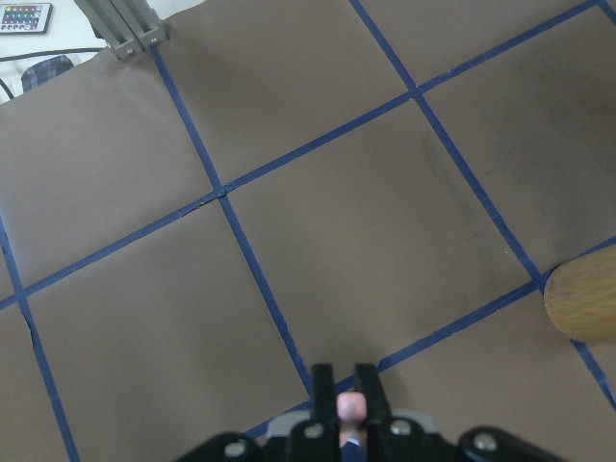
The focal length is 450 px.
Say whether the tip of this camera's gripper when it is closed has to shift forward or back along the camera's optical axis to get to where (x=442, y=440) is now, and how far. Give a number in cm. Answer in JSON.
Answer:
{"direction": "back", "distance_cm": 4.2}

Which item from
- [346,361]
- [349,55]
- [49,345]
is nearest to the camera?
[346,361]

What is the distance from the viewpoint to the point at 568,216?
0.447 meters

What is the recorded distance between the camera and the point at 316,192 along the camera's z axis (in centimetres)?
47.9

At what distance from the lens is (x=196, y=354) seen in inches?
17.74

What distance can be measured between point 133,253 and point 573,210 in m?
0.458

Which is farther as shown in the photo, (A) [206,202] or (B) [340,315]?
(A) [206,202]

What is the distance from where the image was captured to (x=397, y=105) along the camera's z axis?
0.494 m

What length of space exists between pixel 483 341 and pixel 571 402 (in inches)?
3.62

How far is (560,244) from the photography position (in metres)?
0.441

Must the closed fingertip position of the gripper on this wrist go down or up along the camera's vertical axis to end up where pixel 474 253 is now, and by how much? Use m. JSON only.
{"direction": "up", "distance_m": 0.035}

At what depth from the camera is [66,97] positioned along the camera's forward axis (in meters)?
0.539

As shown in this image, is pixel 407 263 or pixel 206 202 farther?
pixel 206 202

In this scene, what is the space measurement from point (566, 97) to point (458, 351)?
0.965 feet

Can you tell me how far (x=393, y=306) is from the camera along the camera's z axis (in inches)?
17.44

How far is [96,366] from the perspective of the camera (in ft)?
1.502

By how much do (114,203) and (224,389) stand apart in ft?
0.778

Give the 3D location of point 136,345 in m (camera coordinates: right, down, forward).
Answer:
(-0.178, 0.117, 0.459)

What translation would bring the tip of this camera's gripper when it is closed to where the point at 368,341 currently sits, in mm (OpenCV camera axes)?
(45, 50, 277)

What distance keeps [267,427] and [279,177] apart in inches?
9.98

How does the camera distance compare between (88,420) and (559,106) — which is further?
(559,106)

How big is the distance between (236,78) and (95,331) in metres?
0.319

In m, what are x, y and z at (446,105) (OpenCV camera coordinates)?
(0.148, -0.137, 0.489)

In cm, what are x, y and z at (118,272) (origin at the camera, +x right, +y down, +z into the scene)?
(-20.4, 4.5, 47.9)

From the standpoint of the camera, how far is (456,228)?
0.455 meters

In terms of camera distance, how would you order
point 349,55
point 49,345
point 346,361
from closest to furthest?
point 346,361, point 49,345, point 349,55

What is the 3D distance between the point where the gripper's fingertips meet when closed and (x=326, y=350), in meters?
0.285
